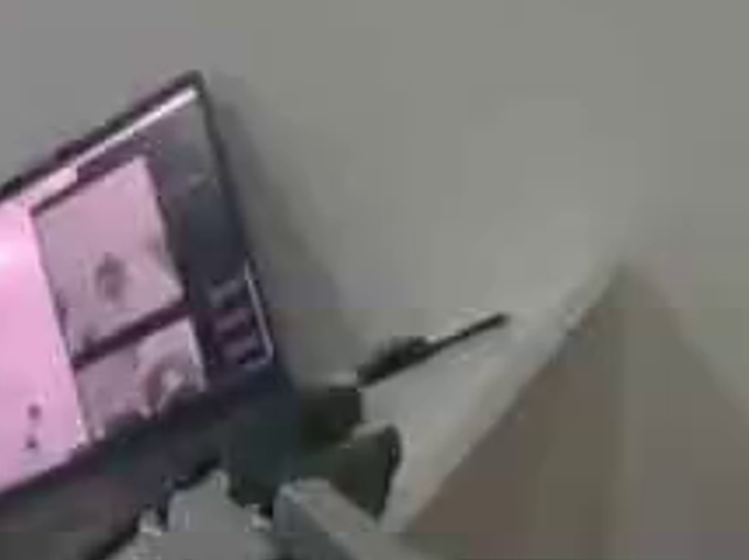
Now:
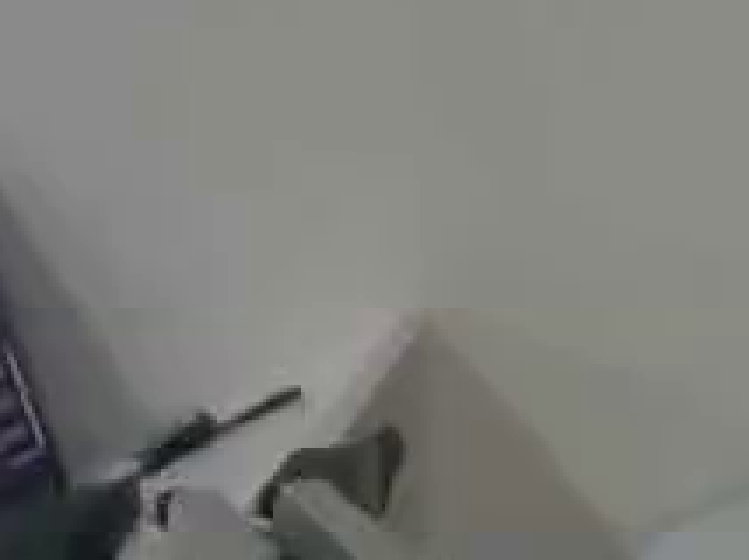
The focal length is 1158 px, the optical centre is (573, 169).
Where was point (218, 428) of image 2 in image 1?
[431, 347]
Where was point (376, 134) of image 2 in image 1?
[585, 82]
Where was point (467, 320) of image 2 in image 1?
[663, 264]
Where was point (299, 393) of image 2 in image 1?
[503, 322]
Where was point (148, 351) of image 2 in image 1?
[367, 277]
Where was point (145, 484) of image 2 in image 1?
[360, 394]
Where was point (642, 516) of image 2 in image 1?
out of view
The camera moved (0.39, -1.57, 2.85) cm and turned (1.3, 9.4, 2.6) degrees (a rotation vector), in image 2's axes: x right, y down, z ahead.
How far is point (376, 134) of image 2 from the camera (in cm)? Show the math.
In image 1: (585, 82)
Lens distortion: small
With the camera's turn undone = (585, 82) rotated by (-1.3, -9.4, -2.6) degrees = (390, 111)
Shift in y = 111 - 134 = -23 px
Pixels from centre = 111 - 169 = -58 px
Depth = (focal length * move down - pixels from centre * move ahead) / shift = (1158 * (-1.57) - (-58) * 2.85) / (-23) = (-1818.06 - (-165.3)) / (-23) = -1652.76 / (-23) = 71.9 cm
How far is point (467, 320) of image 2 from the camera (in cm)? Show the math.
In image 1: (663, 264)
Lens distortion: small
With the camera's turn undone = (663, 264) rotated by (-1.3, -9.4, -2.6) degrees = (477, 291)
Shift in y = 291 - 320 = -29 px
Pixels from centre = 291 - 169 = 122 px
Depth = (focal length * move down - pixels from centre * move ahead) / shift = (1158 * (-1.57) - 122 * 2.85) / (-29) = (-1818.06 - 347.7) / (-29) = -2165.76 / (-29) = 74.7 cm
